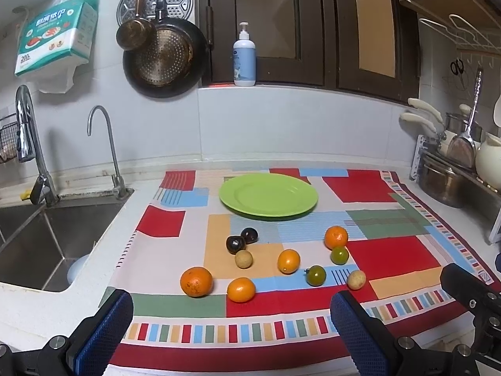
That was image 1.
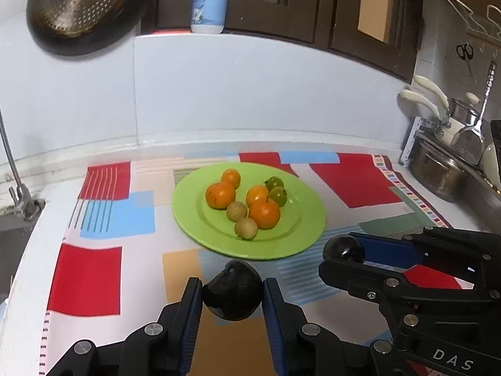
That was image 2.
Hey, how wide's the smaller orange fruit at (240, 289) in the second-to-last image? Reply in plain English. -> Just about 3.6 centimetres.
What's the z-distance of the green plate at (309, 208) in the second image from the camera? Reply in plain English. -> 34.4 centimetres, roughly.
